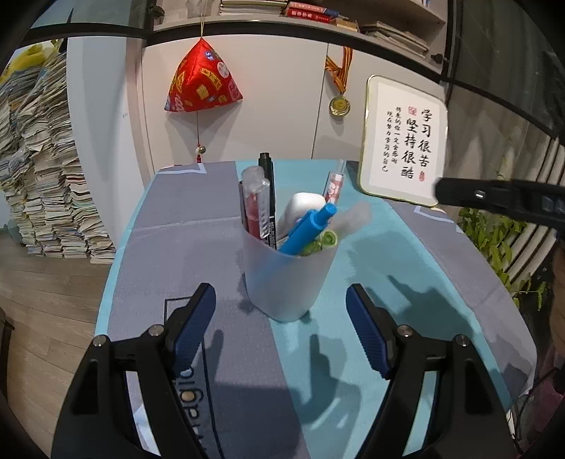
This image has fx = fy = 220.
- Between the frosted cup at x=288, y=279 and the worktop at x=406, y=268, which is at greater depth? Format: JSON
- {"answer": "worktop"}
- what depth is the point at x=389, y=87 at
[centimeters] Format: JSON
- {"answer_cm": 31.2}
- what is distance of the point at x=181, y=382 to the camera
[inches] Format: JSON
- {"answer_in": 5.1}
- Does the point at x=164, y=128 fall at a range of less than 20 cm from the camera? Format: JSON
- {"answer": false}
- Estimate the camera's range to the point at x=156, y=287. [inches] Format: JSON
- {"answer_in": 7.6}
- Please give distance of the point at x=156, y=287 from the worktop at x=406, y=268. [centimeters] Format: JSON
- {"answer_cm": 29.8}
